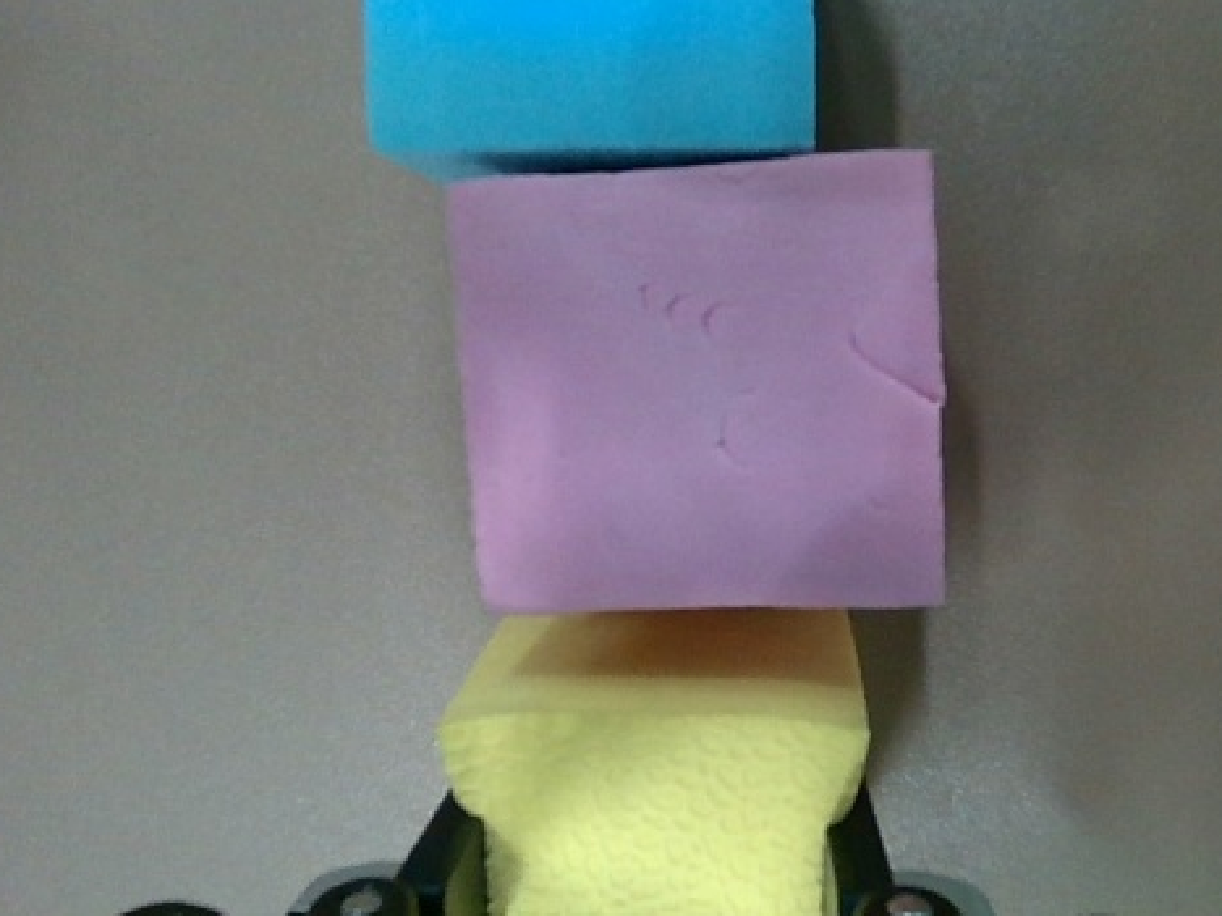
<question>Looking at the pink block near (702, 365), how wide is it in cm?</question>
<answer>6.4 cm</answer>
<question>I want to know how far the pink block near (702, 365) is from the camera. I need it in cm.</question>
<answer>13.4 cm</answer>
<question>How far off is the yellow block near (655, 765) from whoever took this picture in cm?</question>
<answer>13.8 cm</answer>
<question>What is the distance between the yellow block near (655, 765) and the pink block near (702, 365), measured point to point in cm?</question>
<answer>5.4 cm</answer>
